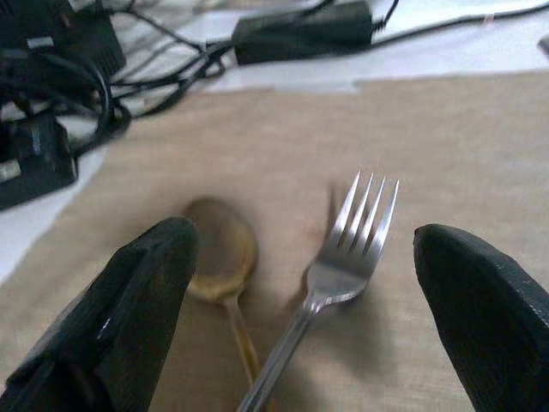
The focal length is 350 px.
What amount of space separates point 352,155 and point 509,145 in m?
0.090

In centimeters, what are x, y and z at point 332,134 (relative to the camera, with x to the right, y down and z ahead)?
(3.8, -4.8, 23.5)

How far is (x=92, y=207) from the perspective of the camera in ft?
0.742

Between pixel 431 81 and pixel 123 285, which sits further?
pixel 431 81

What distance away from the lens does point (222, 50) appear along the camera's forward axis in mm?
310

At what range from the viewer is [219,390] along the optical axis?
0.421 ft

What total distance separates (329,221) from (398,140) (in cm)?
8.1

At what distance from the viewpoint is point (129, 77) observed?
368 mm

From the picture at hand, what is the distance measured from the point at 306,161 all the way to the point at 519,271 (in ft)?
0.516

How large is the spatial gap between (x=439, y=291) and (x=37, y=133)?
0.282m

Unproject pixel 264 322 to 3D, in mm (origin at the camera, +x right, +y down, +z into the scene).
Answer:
(-5, 50, 145)

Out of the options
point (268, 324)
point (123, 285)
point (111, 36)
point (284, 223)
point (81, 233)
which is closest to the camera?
point (123, 285)

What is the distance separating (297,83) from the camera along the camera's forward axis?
0.300 metres

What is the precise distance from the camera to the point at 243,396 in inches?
4.93

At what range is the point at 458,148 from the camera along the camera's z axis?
204mm

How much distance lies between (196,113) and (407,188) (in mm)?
184

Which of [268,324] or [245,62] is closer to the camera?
[268,324]

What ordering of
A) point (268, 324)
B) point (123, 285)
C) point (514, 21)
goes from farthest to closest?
point (514, 21), point (268, 324), point (123, 285)

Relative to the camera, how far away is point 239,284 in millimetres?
158

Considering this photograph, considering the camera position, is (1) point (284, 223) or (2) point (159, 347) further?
(1) point (284, 223)

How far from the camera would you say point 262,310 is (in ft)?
0.490

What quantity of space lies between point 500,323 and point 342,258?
0.312 ft

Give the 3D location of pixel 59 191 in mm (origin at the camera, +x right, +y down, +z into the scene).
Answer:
(-156, -9, 247)
